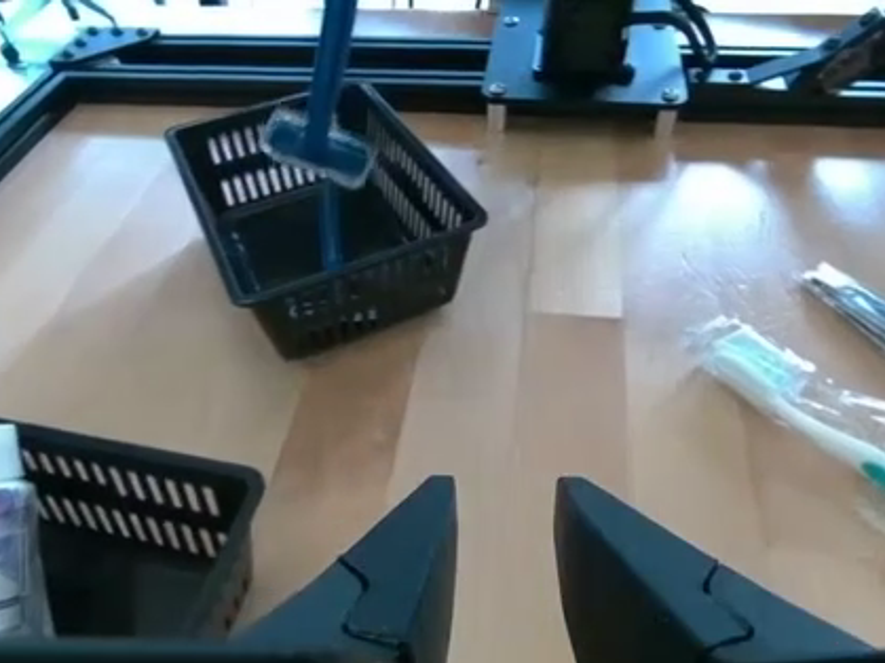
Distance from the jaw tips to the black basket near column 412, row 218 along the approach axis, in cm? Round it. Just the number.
25
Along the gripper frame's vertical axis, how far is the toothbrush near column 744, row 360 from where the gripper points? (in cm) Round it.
down 3
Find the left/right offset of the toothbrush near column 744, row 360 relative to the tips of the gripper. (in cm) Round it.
right 12
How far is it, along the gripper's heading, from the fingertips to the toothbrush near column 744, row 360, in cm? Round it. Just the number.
18
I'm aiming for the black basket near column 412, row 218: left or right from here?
left
